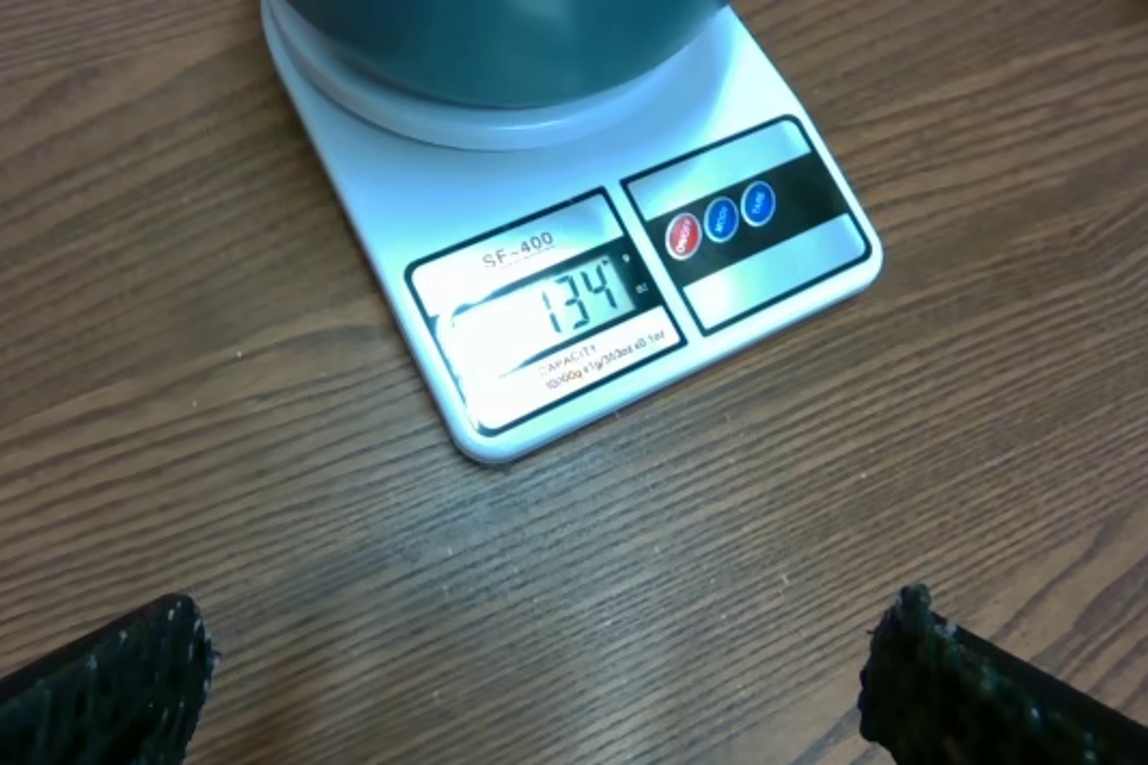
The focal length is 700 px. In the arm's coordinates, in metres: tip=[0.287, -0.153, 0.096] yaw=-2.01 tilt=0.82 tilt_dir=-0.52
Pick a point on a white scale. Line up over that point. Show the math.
White scale: pixel (604, 235)
Going straight down, the gripper lands at: (514, 643)
Gap right in the image ≈ 0.022 m
Gap up in the image ≈ 0.118 m
Image right, in the arm's axes = (cos(yaw), sin(yaw)) = (cos(-2.01), sin(-2.01)) = (-0.425, -0.905)
Image up, in the arm's axes = (-sin(yaw), cos(yaw)) = (0.905, -0.425)
Move = gap right * image right + gap up * image up = 0.022 * (-0.425, -0.905) + 0.118 * (0.905, -0.425) = (0.097, -0.070) m
Target = tip + move = (0.287, -0.153) + (0.097, -0.070) = (0.384, -0.223) m
Distance to move = sqrt(0.097^2 + (-0.070)^2) = 0.120 m
Lined up before the move (within 0.02 m)? 0.120 >= 0.02, so no
